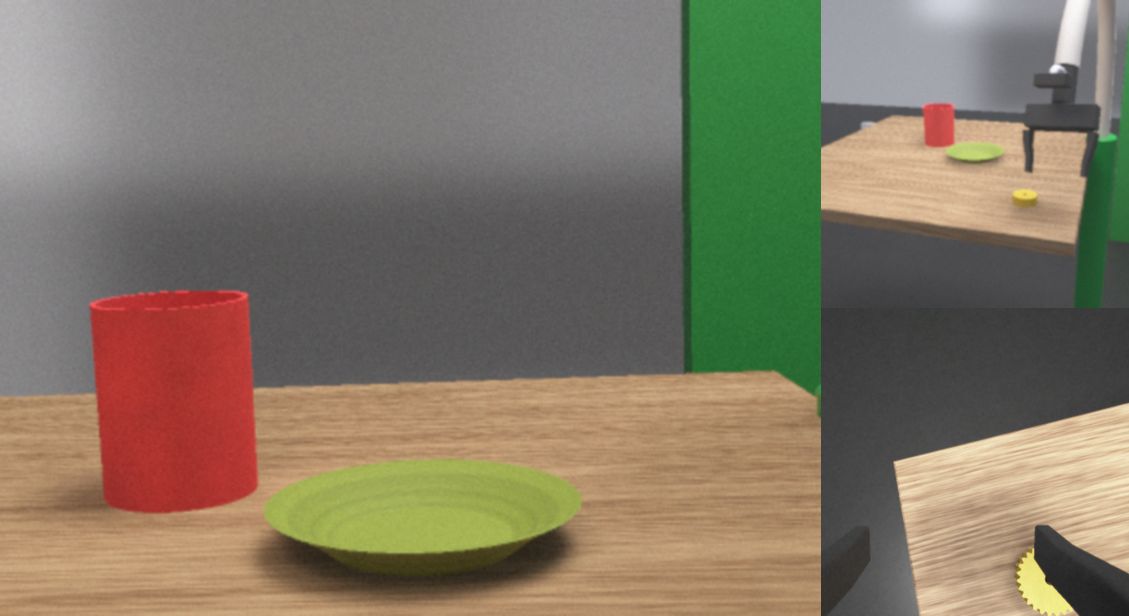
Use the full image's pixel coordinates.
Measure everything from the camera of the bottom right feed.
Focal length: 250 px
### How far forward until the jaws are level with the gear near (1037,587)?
Approx. 0.040 m.

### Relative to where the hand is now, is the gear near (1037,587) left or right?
I'm going with right.

